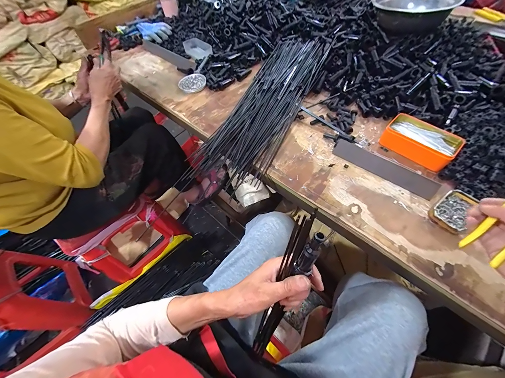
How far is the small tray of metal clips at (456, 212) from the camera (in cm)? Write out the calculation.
Edges: (463, 191), (442, 228)
Physical span ≈ 8.0 cm
Span in the image = √((463 - 442)² + (228 - 191)²) = 43 px
Focal length ≈ 220 px
Distance = focal length · physical span / span in the image = 220 · 8.0 / 43 = 40.9 cm
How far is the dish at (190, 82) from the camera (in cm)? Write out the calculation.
Edges: (178, 83), (206, 83)
Physical span ≈ 9.4 cm
Span in the image = 206 - 178 = 28 px
Distance = focal length · physical span / span in the image = 220 · 9.4 / 28 = 73.9 cm
